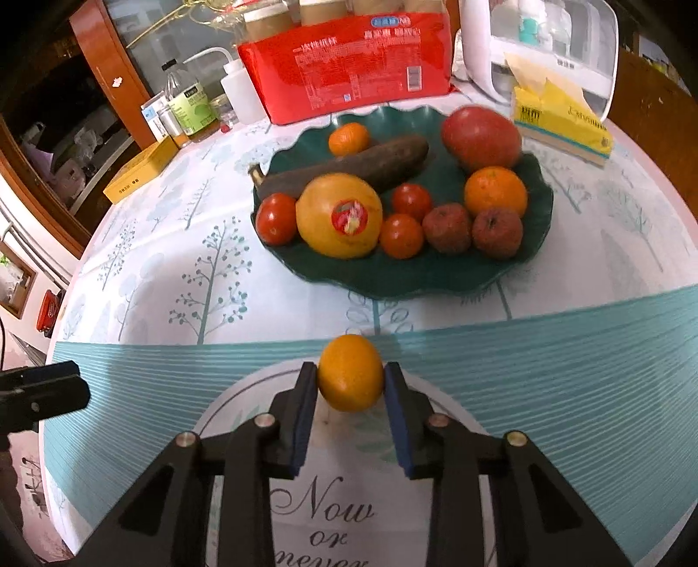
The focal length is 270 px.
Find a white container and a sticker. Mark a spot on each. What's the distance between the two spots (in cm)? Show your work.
White container: pixel (238, 87), depth ≈ 30.9 cm
Sticker: pixel (350, 215), depth ≈ 13.9 cm
Gap across the image ≈ 36.0 cm
Depth gap = 30.9 − 13.9 = 17.0 cm
Distance = √(gap across the image² + depth gap²) = √(36.0² + 17.0²) = 39.8 cm
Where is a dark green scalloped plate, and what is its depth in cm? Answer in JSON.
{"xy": [376, 276], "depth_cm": 15.3}
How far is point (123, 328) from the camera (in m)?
0.201
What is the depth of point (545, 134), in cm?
20.4
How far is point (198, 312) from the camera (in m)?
0.187
